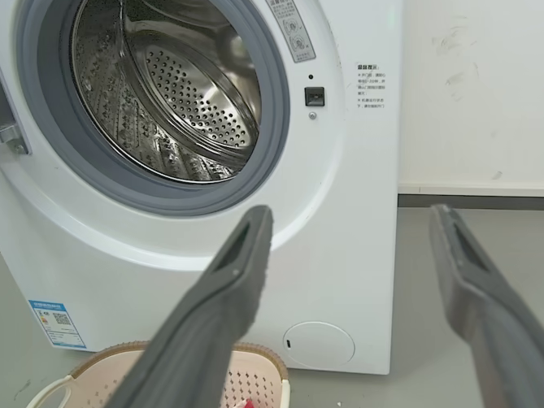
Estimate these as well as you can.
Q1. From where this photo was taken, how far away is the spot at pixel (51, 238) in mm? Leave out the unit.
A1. 651

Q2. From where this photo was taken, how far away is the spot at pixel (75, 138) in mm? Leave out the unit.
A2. 598

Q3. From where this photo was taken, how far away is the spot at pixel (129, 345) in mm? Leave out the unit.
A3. 616

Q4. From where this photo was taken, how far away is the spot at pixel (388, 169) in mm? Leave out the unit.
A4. 457

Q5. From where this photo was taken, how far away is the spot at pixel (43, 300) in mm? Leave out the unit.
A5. 737

